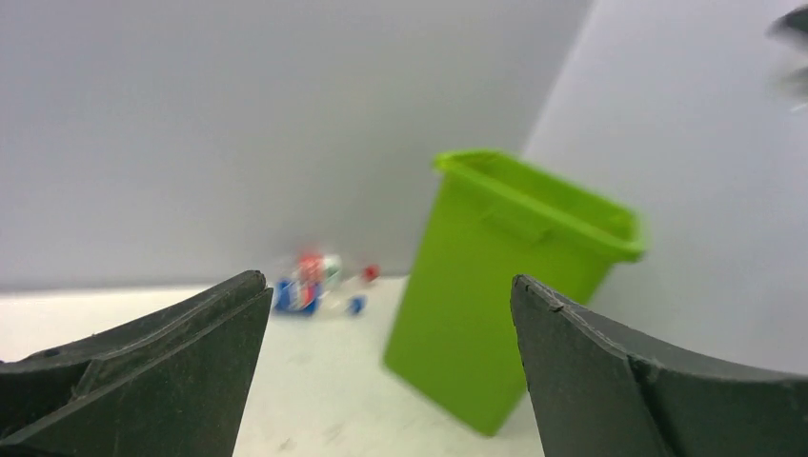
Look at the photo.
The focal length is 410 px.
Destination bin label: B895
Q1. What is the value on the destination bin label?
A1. B895

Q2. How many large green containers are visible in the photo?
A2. One

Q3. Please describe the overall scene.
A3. Two dark gripper fingers extend into the foreground over a pale surface, with plain grey walls behind. A green container with an open top appears tilted on the right side of the view. Further back, near the wall, lies a small, blurry group of red, white and blue items.

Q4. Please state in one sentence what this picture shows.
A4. The picture shows a tilted, open-topped green container on a pale surface, with a small cluster of blurry coloured items behind it and dark gripper fingers in the foreground.

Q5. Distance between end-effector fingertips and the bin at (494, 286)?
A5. 44.3 cm

